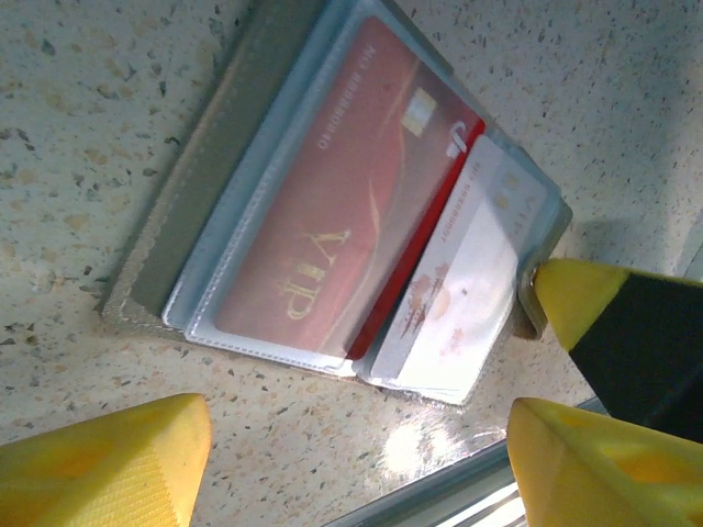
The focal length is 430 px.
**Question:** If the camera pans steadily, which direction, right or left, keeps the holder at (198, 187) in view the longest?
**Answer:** left

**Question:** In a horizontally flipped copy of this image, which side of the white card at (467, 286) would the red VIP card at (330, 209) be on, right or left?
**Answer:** right

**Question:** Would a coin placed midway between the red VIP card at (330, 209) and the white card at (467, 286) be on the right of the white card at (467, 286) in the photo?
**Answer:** no

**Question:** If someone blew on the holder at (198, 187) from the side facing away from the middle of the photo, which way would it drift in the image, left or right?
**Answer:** right

